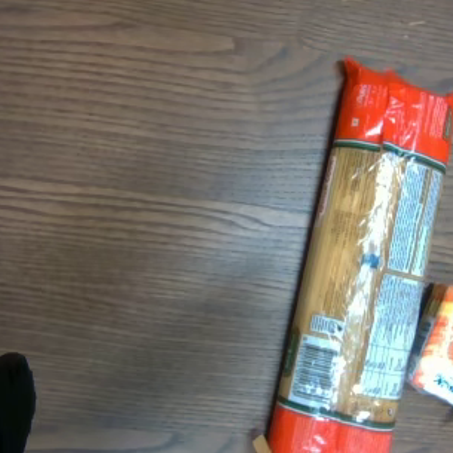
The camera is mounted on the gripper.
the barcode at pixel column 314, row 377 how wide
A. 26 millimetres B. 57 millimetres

A

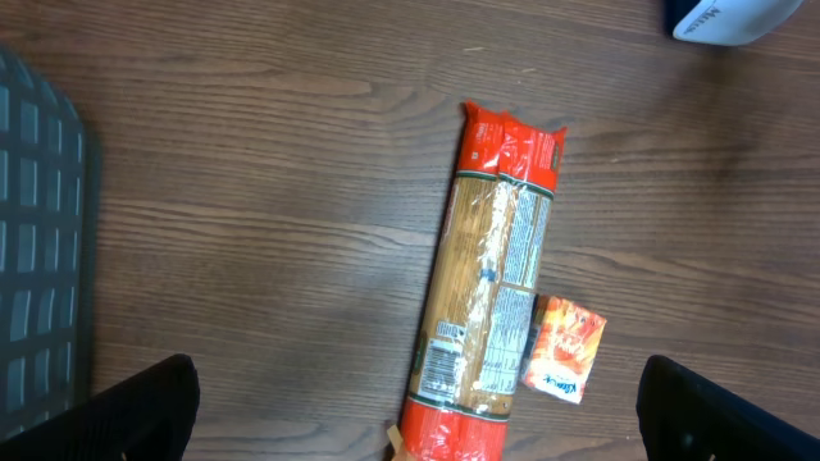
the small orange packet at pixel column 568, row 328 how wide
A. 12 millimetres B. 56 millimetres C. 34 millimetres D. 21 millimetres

B

